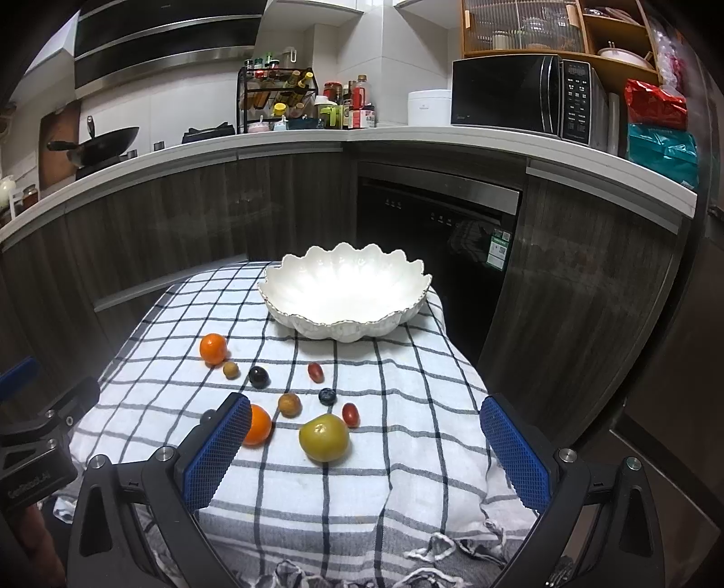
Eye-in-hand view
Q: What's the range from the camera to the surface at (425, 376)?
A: From where the picture was taken, the surface at (425, 376) is about 34.7 centimeters away.
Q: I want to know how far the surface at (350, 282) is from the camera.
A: The distance between the lens and the surface at (350, 282) is 55.8 centimeters.
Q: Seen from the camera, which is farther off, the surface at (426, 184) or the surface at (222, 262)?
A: Of the surface at (426, 184) and the surface at (222, 262), the one with the larger depth is the surface at (222, 262).
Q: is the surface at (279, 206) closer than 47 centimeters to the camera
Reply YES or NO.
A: NO.
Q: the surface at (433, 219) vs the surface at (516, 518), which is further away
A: As for the surface at (433, 219) and the surface at (516, 518), the farther away is the surface at (433, 219).
